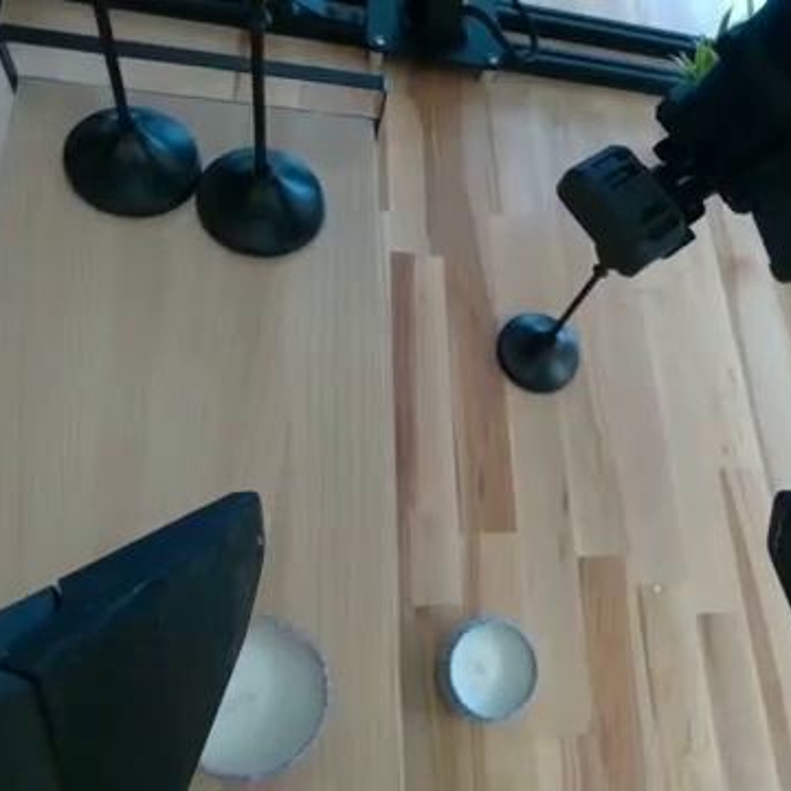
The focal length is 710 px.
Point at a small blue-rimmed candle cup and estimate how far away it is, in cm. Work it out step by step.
Position in the image: (486, 673)
Endpoints: (452, 707), (524, 636)
Span in the image = sqrt((524 - 452)^2 + (707 - 636)^2) = 101 px
Physical span ≈ 6.3 cm
Depth = focal length * physical span / span in the image = 710 * 6.3 / 101 = 44.3 cm
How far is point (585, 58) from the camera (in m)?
0.712
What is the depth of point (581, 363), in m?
0.591
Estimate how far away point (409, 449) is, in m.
0.525
